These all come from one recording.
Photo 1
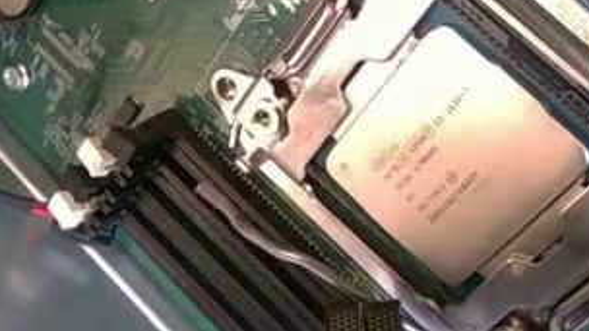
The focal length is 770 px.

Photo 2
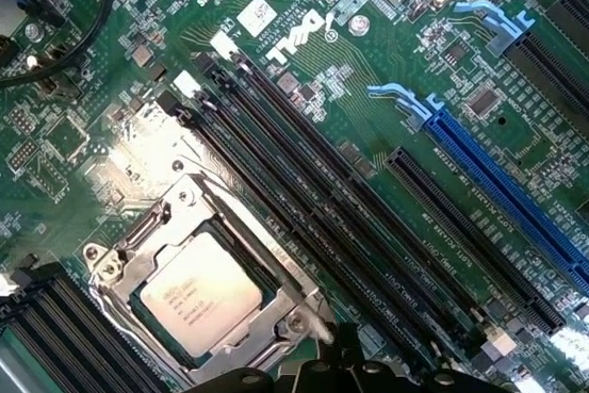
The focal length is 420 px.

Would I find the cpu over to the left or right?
left
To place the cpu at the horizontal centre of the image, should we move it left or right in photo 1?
left
